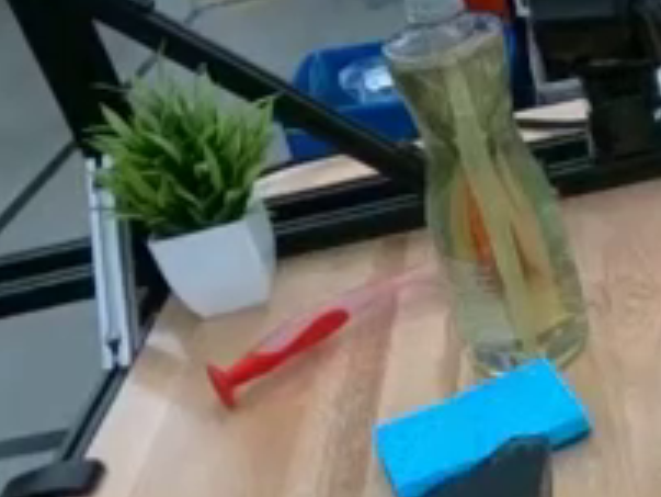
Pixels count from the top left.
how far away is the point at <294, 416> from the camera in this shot It's about 645 millimetres away.
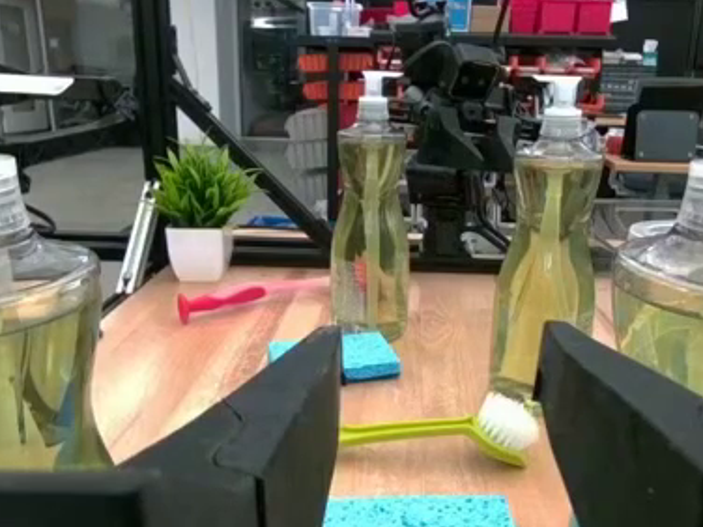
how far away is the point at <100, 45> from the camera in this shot It's about 5278 millimetres away.
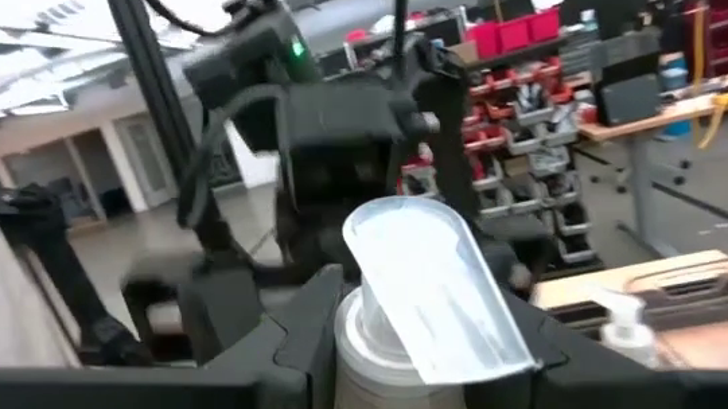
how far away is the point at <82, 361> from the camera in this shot It's about 664 millimetres away.
